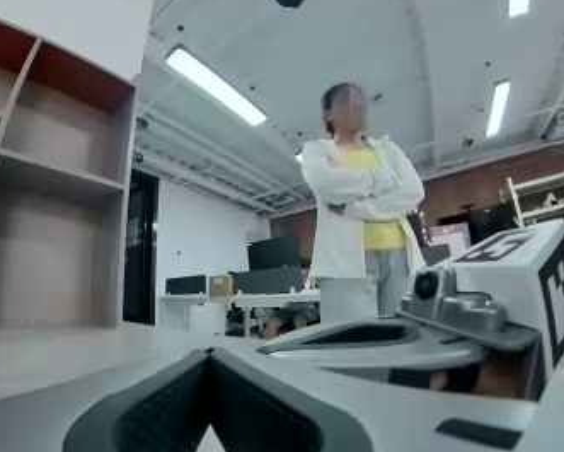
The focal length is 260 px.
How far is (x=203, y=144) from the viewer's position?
3.269 m

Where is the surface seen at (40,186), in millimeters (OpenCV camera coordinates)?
(-456, -83, 351)

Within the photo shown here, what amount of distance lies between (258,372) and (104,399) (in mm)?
51

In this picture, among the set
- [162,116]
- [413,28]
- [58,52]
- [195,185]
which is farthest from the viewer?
[195,185]

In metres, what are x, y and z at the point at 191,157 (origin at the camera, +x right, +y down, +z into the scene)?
(-1.322, -1.049, 3.634)

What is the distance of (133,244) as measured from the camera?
3.370 m

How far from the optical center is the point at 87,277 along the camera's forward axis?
0.443 meters

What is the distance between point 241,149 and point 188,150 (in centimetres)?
77.5

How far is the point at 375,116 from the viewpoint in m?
3.388

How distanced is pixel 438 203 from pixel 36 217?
5.168 m

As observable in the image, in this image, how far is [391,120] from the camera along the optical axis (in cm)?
348.2

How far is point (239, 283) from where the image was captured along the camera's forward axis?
2.725 m

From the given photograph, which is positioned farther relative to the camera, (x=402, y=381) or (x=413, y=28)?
(x=413, y=28)

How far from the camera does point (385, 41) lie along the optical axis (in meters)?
2.232

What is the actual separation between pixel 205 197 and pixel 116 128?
4008mm

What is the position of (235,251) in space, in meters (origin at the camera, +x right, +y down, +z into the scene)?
(-0.852, 0.484, 4.778)

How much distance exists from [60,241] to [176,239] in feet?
11.430

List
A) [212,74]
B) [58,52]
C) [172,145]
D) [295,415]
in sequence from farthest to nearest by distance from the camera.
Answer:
[172,145]
[212,74]
[58,52]
[295,415]

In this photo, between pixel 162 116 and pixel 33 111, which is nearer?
pixel 33 111

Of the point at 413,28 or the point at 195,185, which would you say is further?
the point at 195,185

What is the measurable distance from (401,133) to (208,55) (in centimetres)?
302.1

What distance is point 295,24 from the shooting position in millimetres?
1952

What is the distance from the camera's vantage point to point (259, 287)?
2618 mm
